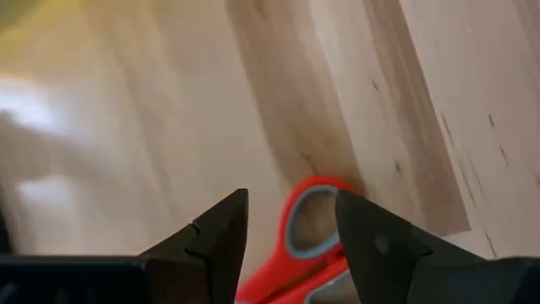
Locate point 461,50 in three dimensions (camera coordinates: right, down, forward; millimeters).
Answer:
(95, -50, 136)

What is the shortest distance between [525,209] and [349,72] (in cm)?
11.0

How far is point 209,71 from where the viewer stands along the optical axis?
158 mm

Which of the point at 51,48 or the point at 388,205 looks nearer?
the point at 388,205

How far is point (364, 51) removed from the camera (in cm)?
14.3

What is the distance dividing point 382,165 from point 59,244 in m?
0.207

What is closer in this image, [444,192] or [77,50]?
[444,192]

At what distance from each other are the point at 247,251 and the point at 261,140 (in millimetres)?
64

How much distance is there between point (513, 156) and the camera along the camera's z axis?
0.133 m

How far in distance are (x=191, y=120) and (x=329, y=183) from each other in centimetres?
8.6

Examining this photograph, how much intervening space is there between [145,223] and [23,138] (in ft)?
0.335

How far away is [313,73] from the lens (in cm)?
14.8

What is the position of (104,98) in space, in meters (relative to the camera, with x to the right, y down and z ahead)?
(-0.102, -0.033, 0.170)

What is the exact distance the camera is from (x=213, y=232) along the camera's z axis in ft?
0.224

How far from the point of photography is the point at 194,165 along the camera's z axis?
0.528 ft

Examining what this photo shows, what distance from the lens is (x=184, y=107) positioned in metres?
0.161

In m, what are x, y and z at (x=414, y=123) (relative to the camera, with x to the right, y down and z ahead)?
(0.074, -0.015, 0.140)

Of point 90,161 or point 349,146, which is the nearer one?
point 349,146

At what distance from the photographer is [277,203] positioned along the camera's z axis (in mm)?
153

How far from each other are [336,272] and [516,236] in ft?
0.296

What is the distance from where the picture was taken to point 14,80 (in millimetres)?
181
